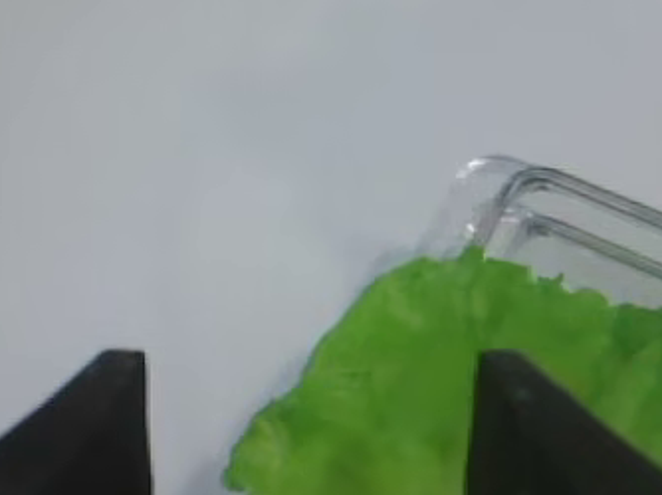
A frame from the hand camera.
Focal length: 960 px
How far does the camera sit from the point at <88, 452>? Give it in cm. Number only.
9.3

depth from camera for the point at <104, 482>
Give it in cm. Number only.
10.0

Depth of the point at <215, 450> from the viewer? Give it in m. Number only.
0.269

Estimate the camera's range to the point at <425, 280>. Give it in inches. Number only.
7.6

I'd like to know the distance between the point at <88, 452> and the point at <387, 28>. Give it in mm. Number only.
242

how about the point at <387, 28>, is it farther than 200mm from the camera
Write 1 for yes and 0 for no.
1

